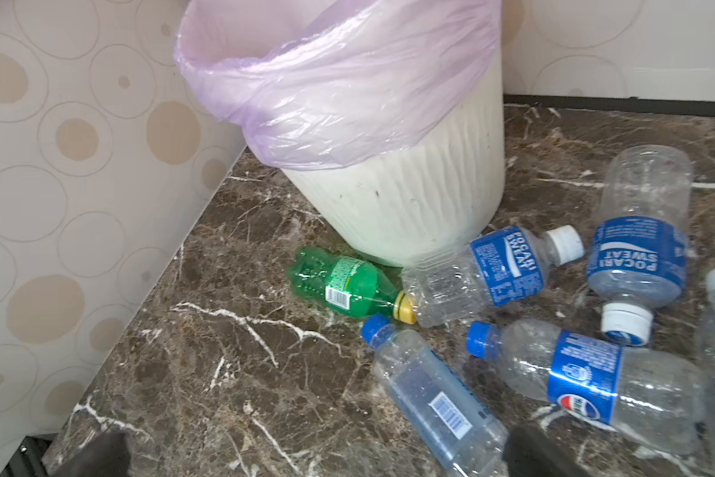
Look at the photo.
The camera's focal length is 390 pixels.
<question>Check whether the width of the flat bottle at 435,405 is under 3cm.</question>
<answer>no</answer>
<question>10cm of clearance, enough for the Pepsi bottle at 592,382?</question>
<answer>yes</answer>
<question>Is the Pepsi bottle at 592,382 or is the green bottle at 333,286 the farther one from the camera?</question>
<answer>green bottle</answer>
